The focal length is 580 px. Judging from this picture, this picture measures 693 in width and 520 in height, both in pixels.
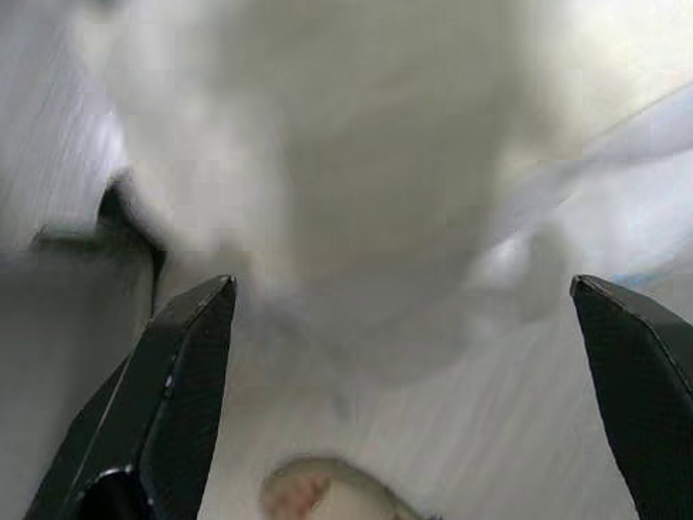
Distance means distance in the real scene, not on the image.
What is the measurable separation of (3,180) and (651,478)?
0.64 meters

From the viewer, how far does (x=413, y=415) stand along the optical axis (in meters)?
0.72

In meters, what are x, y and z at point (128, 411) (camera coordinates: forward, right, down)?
(0.076, -0.028, 0.019)

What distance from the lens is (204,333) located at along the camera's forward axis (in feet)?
0.31

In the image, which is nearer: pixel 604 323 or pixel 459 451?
pixel 604 323

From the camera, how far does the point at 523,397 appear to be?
0.74m

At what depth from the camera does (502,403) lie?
73.5 centimetres

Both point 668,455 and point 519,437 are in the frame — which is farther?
point 519,437

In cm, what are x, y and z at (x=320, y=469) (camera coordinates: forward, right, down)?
(73.1, -3.1, 25.8)

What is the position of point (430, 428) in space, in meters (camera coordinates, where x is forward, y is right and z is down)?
(0.732, 0.104, 0.209)

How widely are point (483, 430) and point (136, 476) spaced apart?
2.378 ft

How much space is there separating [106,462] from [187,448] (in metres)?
0.02

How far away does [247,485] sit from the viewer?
2.382 feet

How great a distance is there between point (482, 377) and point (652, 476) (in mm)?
655

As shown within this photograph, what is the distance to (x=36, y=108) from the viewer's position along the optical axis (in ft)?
1.85

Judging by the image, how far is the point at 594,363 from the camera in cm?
11.4

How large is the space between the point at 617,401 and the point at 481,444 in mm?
691

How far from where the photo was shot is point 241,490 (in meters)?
0.73

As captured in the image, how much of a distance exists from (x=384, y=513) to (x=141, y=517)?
0.73 meters

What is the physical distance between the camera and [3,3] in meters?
0.53
